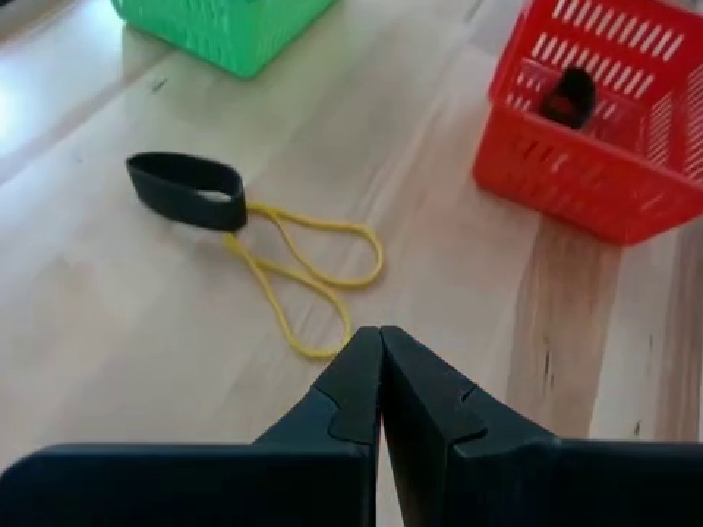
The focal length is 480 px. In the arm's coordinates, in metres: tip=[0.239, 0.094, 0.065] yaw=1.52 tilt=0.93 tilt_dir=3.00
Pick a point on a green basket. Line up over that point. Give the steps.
Green basket: pixel (227, 30)
Where the gripper would land: (342, 433)
Gap right in the image ~ -0.061 m
Gap up in the image ~ 0.180 m
Image right, in the arm's axes = (cos(yaw), sin(yaw)) = (cos(1.52), sin(1.52)) = (0.051, 0.999)
Image up, in the arm's axes = (-sin(yaw), cos(yaw)) = (-0.999, 0.051)
Move = gap right * image right + gap up * image up = -0.061 * (0.051, 0.999) + 0.180 * (-0.999, 0.051) = (-0.183, -0.052) m
Goal = tip + move = (0.239, 0.094) + (-0.183, -0.052) = (0.056, 0.042) m
Distance to move = sqrt((-0.183)**2 + (-0.052)**2) = 0.190 m
Lined up to begin with (within 0.02 m)? 0.190 >= 0.02, so no
